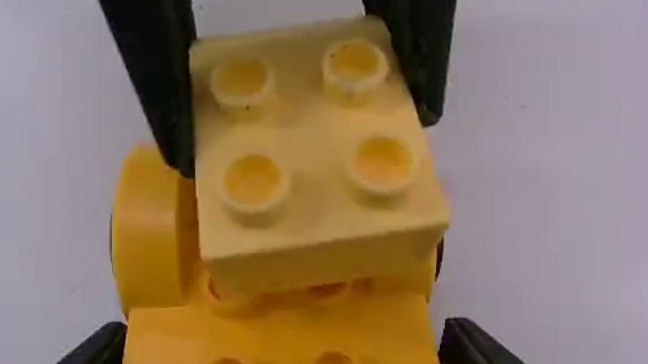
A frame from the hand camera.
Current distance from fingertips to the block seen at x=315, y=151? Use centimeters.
4.4 cm
